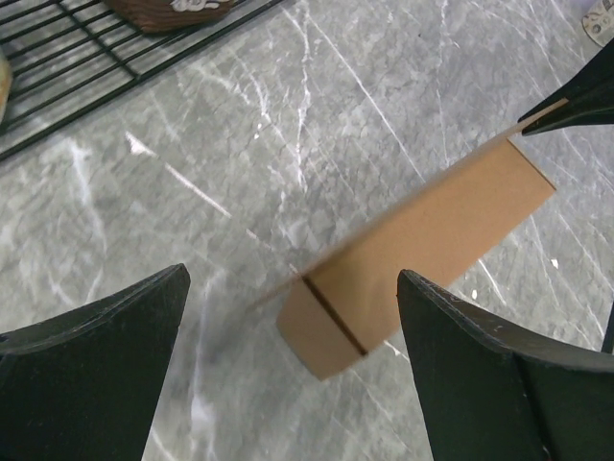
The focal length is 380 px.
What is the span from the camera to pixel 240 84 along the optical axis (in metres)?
0.32

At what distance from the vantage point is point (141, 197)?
0.863 ft

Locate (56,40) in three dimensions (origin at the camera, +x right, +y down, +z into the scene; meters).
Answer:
(-0.189, -0.145, 0.281)

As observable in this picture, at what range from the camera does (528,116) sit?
24.4cm

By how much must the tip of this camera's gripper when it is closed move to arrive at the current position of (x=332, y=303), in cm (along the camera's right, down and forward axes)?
(1.8, 1.5, 2.7)

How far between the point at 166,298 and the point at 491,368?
0.10 m

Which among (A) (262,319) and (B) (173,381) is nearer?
(B) (173,381)

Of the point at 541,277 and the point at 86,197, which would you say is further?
the point at 541,277

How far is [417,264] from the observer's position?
19.5cm

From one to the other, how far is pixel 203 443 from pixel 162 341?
135 mm

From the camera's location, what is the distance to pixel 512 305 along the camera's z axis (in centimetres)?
32.7

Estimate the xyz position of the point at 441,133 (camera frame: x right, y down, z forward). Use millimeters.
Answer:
(135, -99, 372)

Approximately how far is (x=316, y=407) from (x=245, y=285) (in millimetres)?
95

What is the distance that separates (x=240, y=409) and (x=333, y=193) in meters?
0.17

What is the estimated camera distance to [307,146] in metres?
0.32

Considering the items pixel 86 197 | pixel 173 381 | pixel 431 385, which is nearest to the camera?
pixel 431 385

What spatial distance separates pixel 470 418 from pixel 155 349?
0.09m

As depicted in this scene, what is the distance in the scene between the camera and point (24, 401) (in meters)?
0.07

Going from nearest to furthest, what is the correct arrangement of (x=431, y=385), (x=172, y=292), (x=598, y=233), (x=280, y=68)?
(x=431, y=385), (x=172, y=292), (x=280, y=68), (x=598, y=233)

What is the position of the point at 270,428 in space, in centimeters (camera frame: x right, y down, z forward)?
(-2.3, 12.5, 23.9)

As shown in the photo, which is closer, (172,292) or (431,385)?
(431,385)

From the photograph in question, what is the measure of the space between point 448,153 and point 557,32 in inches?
12.28

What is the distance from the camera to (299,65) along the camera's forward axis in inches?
13.63

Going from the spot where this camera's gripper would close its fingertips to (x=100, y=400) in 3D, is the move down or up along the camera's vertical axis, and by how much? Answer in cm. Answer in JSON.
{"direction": "down", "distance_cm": 2.3}

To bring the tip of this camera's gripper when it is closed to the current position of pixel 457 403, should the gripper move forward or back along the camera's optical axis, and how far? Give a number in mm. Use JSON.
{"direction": "back", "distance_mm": 58}

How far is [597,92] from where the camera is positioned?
209mm

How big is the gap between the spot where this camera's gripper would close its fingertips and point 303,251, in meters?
0.14
